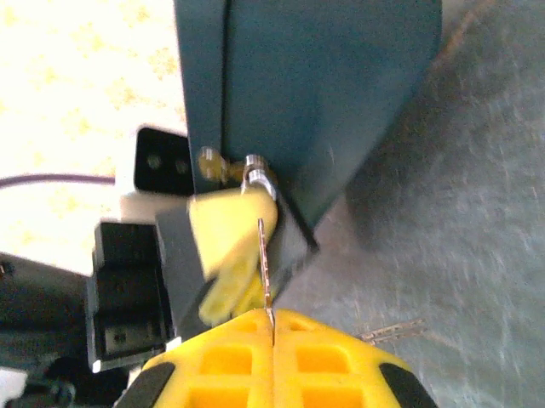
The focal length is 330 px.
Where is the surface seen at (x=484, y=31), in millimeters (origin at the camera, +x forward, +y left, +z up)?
(152, -97, 78)

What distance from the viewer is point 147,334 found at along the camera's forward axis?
0.16 m

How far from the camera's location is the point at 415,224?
0.17 metres

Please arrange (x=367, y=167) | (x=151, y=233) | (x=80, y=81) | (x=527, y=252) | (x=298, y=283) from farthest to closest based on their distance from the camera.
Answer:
(x=80, y=81)
(x=298, y=283)
(x=367, y=167)
(x=151, y=233)
(x=527, y=252)

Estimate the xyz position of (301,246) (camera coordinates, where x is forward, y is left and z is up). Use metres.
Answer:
(0.125, -0.010, -0.017)

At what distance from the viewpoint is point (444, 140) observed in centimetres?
16.4

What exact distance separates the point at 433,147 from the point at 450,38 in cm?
5.8

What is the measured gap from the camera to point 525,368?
11.4 centimetres

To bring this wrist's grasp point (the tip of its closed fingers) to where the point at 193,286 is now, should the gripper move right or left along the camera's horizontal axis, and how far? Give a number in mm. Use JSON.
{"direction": "left", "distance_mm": 34}

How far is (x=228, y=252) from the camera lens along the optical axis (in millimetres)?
130

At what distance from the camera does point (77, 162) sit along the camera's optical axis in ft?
1.93

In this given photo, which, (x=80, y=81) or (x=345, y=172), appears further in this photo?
(x=80, y=81)

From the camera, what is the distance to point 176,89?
61.6cm

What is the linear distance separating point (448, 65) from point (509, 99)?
1.75 inches

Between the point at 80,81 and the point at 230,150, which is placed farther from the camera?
the point at 80,81

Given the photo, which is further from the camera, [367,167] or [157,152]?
[367,167]

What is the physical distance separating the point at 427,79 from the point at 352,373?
6.72 inches

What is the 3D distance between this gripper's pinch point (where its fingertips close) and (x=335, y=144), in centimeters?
7.2

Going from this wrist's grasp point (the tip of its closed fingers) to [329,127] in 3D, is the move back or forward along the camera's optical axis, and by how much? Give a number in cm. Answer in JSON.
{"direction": "forward", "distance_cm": 3.1}

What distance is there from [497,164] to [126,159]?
18.8 centimetres

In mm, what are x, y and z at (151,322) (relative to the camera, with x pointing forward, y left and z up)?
(166, 63, -61)

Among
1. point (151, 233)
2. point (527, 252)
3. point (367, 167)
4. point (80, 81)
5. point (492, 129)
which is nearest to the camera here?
point (527, 252)

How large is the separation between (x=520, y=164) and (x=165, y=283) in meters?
0.16

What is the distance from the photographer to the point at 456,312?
0.467 feet

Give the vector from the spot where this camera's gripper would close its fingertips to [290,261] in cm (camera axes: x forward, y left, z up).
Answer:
(3.5, -0.5, 1.2)

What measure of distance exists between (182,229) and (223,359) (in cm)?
8.3

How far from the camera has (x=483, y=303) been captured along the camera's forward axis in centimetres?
13.2
